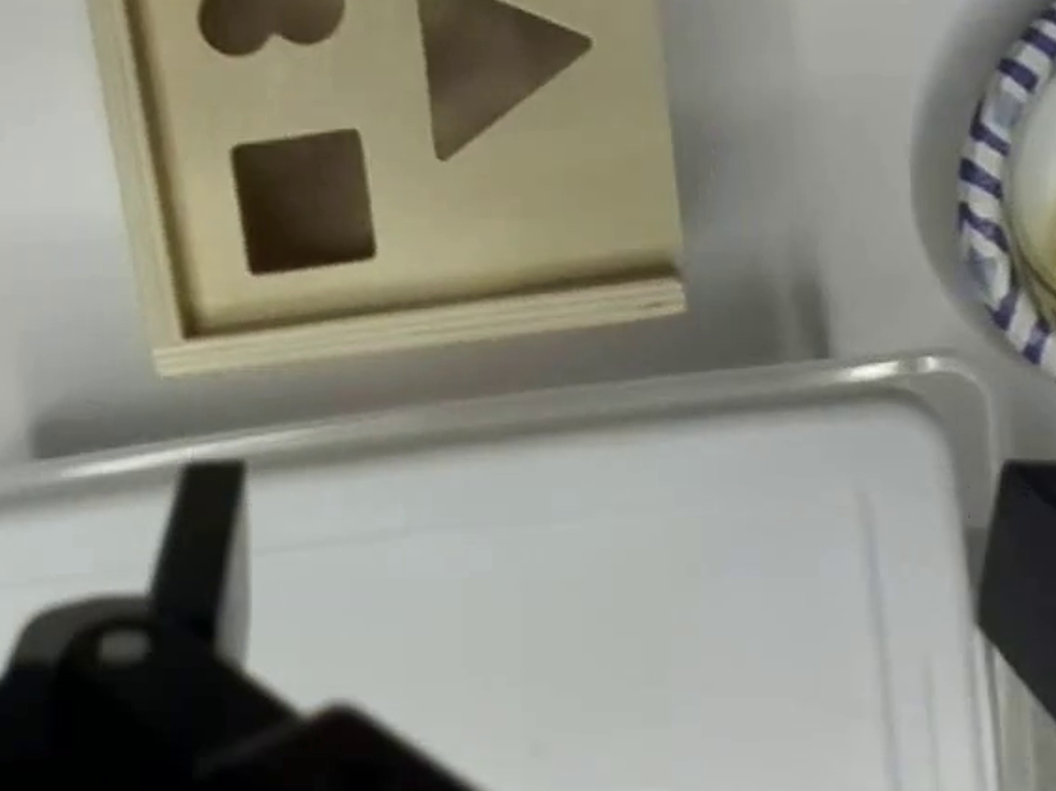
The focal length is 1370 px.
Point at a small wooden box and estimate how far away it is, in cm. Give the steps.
Position in the image: (387, 94)
Opposite edges: (108, 108), (656, 23)
Apparent span = sqrt((656 - 108)^2 + (108 - 23)^2) = 555 px
Real span: about 14.1 cm
Distance = focal length * real span / apparent span = 1370 * 14.1 / 555 = 34.8 cm
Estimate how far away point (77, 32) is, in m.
0.488
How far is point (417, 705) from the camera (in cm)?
39.1
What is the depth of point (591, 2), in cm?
34.5
